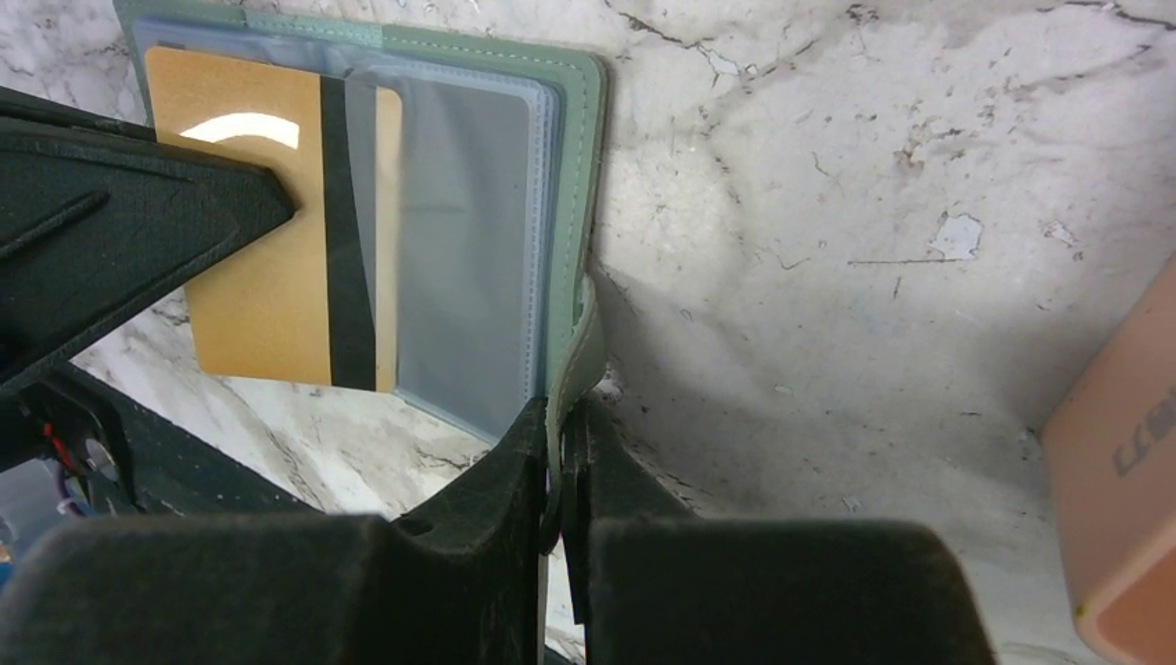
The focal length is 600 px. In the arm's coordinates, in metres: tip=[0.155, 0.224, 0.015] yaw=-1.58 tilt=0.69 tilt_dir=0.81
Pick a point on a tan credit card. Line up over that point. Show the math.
Tan credit card: at (291, 305)
Where the gripper would land: (576, 400)
Gap right in the image: about -0.077 m
Gap up in the image: about 0.019 m
Image right, in the arm's axes = (cos(yaw), sin(yaw)) = (cos(-1.58), sin(-1.58)) = (-0.009, -1.000)
Image up, in the arm's axes = (-sin(yaw), cos(yaw)) = (1.000, -0.009)
Move = gap right * image right + gap up * image up = -0.077 * (-0.009, -1.000) + 0.019 * (1.000, -0.009) = (0.020, 0.077) m
New position = tip + move = (0.155, 0.224) + (0.020, 0.077) = (0.175, 0.301) m
Length of the move = sqrt(0.020^2 + 0.077^2) = 0.080 m
Lined up before the move (within 0.02 m)? 0.080 >= 0.02, so no
